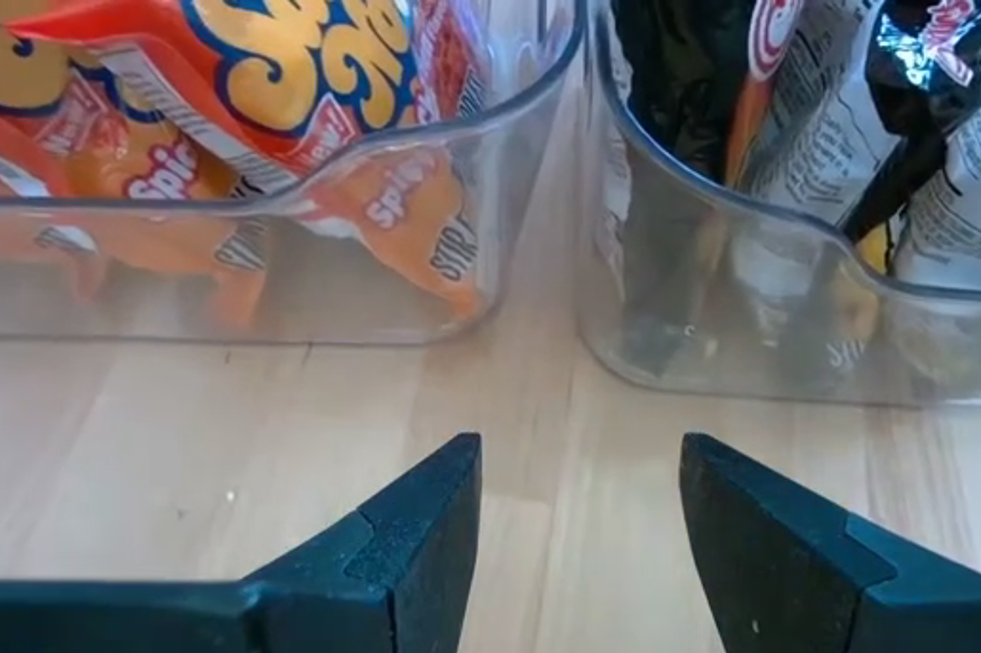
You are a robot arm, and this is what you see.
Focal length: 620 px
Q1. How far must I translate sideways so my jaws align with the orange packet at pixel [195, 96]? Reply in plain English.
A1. 76 millimetres to the left, roughly.

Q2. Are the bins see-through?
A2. Yes, both bins are made of clear plastic.

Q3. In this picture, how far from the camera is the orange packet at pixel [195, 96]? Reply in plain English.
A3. Depth: 122 millimetres.

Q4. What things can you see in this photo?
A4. There are two clear plastic bins, orange and red snack packets, black and white packets, a wooden surface and two dark gripper fingers.

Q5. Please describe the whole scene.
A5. Two clear plastic bins sit side by side on a light wooden surface. The left one holds orange and red snack packets, and the right one holds mostly black and white packets. Two dark gripper fingers reach in from the bottom of the view.

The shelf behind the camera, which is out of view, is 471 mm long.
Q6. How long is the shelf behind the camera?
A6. The shelf behind the camera is 471 mm long.

